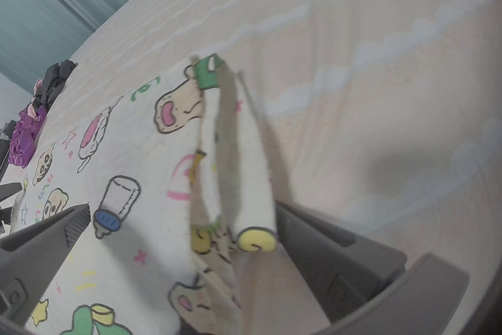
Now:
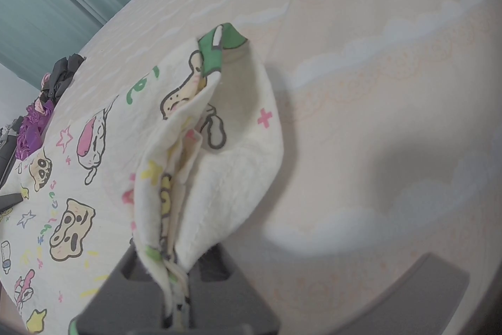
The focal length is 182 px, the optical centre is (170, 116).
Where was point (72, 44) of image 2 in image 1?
[64, 48]
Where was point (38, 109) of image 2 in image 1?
[31, 114]
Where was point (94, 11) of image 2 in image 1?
[86, 16]
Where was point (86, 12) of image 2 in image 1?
[78, 16]
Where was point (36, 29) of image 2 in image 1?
[28, 33]
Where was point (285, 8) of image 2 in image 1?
[257, 30]
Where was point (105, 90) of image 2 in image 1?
[96, 100]
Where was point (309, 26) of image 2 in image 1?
[275, 49]
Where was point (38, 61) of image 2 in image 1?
[30, 64]
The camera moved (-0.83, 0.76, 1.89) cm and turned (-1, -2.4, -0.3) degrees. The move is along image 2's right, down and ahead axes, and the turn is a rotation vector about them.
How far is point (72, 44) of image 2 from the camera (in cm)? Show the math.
Same point in image 1: (64, 48)
Lens distortion: too large to triangulate
Depth ≈ 169.3 cm
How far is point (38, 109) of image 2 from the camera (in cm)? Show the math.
Same point in image 1: (31, 114)
Lens distortion: too large to triangulate
Depth ≈ 65.1 cm
